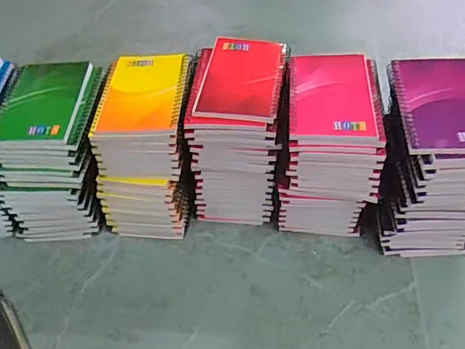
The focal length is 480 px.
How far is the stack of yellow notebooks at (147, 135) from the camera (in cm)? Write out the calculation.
Edges: (141, 55), (138, 237)
Actual span ≈ 21.4 cm
Span in pixels = √((141 − 138)² + (237 − 55)²) = 182 px
Depth = focal length × actual span ÷ span in pixels = 480 × 21.4 ÷ 182 = 56.4 cm
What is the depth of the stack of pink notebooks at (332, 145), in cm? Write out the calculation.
Edges: (342, 54), (325, 235)
Actual span ≈ 20.2 cm
Span in pixels = √((342 − 325)² + (235 − 54)²) = 182 px
Depth = focal length × actual span ÷ span in pixels = 480 × 20.2 ÷ 182 = 53.3 cm
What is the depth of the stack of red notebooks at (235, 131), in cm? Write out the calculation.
Edges: (238, 38), (224, 223)
Actual span ≈ 21.8 cm
Span in pixels = √((238 − 224)² + (223 − 38)²) = 186 px
Depth = focal length × actual span ÷ span in pixels = 480 × 21.8 ÷ 186 = 56.3 cm
